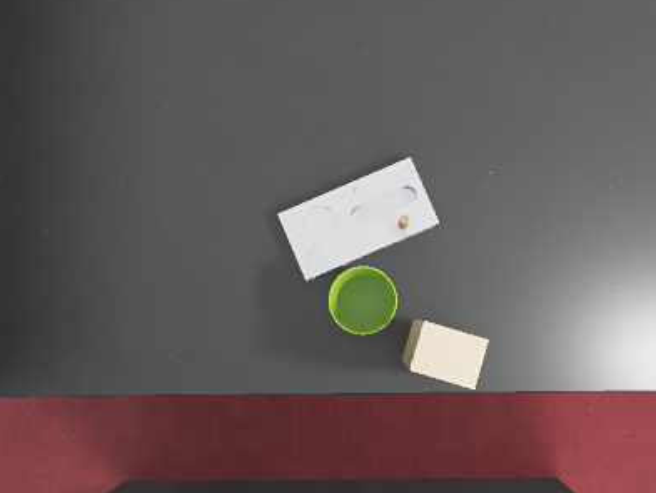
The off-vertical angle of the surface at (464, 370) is 90 deg.
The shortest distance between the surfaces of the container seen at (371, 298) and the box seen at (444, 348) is 0.03 meters.
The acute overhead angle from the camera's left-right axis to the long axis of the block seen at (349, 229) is 23 deg.
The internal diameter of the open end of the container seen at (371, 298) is 0.08 meters.
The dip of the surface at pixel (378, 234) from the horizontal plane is 0 deg.
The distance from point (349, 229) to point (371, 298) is 0.10 meters.
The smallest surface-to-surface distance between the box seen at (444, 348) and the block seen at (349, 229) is 0.10 meters.
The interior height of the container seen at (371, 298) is 0.09 meters.
